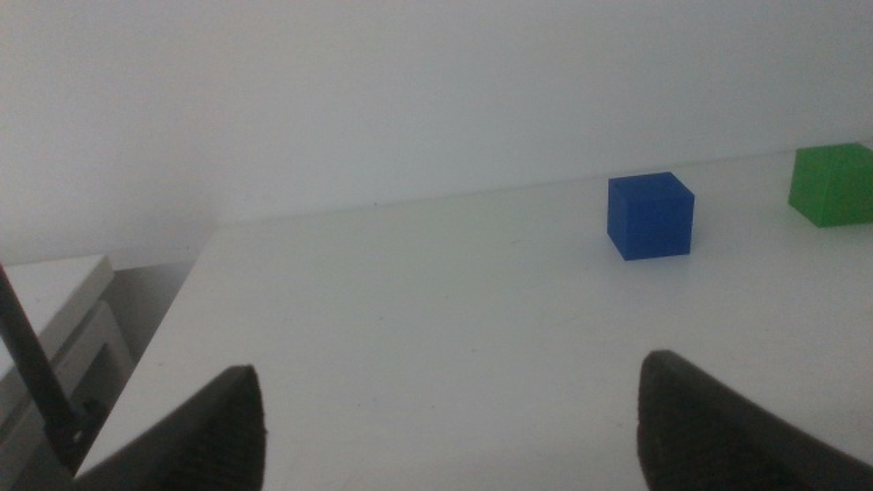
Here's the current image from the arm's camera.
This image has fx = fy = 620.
For the blue cube at (649, 218), the width is 68 millimeters.
The range from the camera to the green cube at (832, 179) is 488 millimeters.
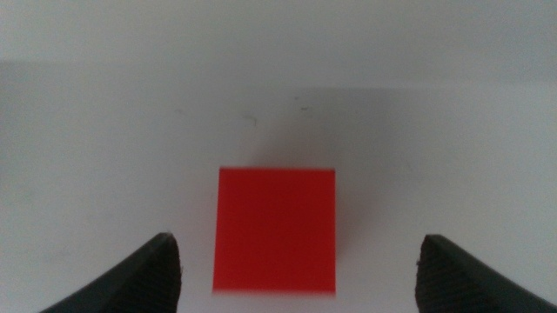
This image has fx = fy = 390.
For the red cube, the width is 48 millimeters.
The range from the camera to the red cube is 163 millimeters.
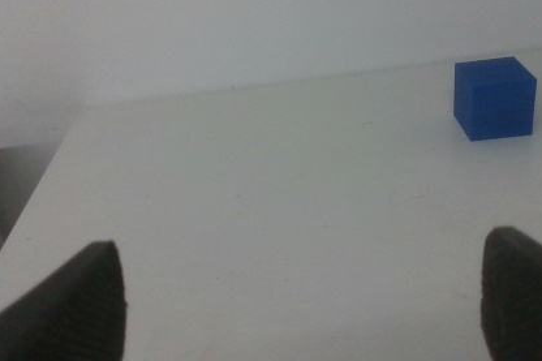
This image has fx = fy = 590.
The range from the camera to the blue cube is 471 millimeters.
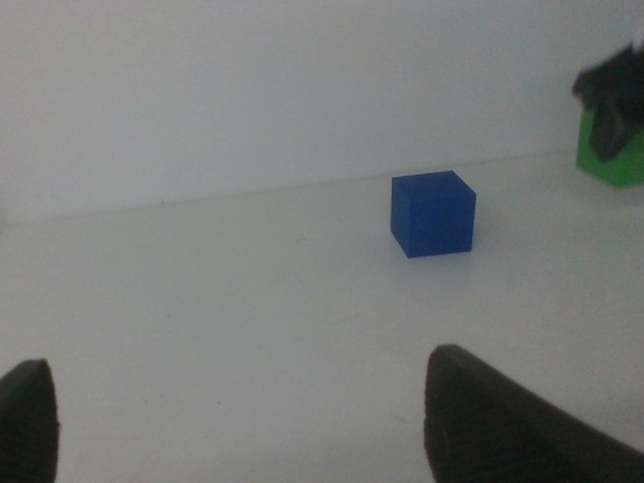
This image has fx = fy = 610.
The range from the camera to the green cube at (627, 172) is 481 millimeters.
